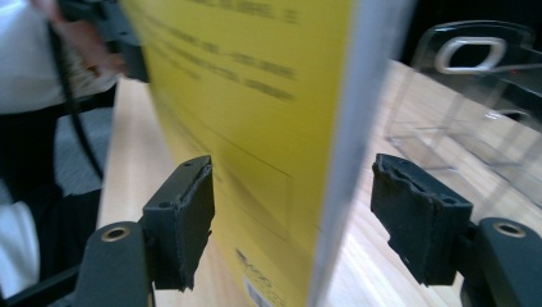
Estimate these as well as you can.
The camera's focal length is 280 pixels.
Q: What's the depth to pixel x=517, y=40? Report lengths in inches.
A: 12.7 inches.
Q: What's the depth to pixel x=379, y=294? Report lengths in inches.
A: 8.1 inches.
Q: What's the depth to pixel x=113, y=146? Report lengths in inches.
A: 12.7 inches.
Q: What's the depth to pixel x=421, y=207? Report lengths in inches.
A: 2.7 inches.
Q: What's the depth to pixel x=22, y=238? Report lengths in inches.
A: 11.2 inches.
Q: What's the depth to pixel x=439, y=154? Report lengths in inches.
A: 14.1 inches.
Q: Let me know the depth of pixel x=164, y=216. Report lengths in inches.
A: 2.5 inches.
